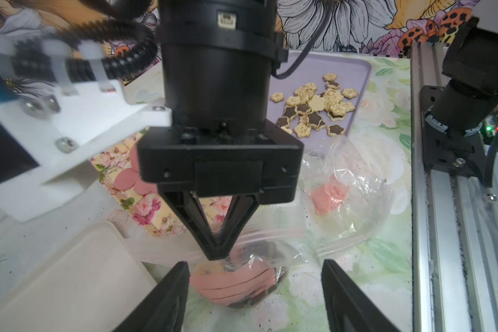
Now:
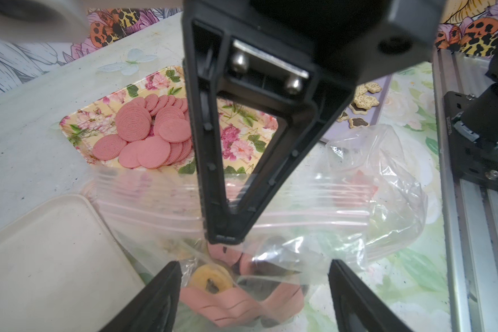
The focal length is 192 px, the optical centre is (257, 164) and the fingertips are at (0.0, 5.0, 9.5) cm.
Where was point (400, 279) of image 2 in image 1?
[369, 264]
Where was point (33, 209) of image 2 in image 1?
[74, 235]
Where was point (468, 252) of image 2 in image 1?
[434, 236]
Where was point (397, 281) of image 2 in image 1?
[366, 266]
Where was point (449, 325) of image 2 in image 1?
[410, 300]
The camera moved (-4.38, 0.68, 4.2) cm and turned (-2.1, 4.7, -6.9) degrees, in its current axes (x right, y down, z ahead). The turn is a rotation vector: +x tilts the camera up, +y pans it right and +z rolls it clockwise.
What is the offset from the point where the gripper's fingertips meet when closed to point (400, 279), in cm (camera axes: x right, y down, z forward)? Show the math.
In image 1: (369, 264)
Lens distortion: small
Corrected for the turn = (369, 264) rotated by (2.1, -4.7, 6.9) degrees = (336, 262)
Parallax in x = 336 - 400 = -64 px
Pixels from centre = 336 - 257 = 79 px
Depth = (focal length × move right - pixels from centre × move ahead) / parallax = (192 × (-4.38) - 79 × 4.2) / (-64) = (-840.96 - 331.8) / (-64) = -1172.76 / (-64) = 18.3 cm
Right of the camera ≈ 13.7 cm
Down from the camera ≈ 10.3 cm
From the fingertips = (right, down, depth) - fingertips = (13.7, 10.3, 18.3) - (0.0, 5.0, 9.5) = (13.7, 5.3, 8.8) cm
Would the fingertips close on that exact spot? no
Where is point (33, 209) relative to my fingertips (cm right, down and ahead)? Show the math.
In image 1: (74, 235)
Lens distortion: small
Corrected for the turn = (74, 235) rotated by (2.1, -4.7, 6.9) degrees = (36, 208)
Parallax in x = 36 - 33 = 3 px, too small to triangulate
Depth by eye ≈ 20.6 cm
Right of the camera ≈ -24.1 cm
Down from the camera ≈ 4.6 cm
From the fingertips = (right, down, depth) - fingertips = (-24.1, 4.6, 20.6) - (0.0, 5.0, 9.5) = (-24.1, -0.4, 11.1) cm
Would the fingertips close on that exact spot? no
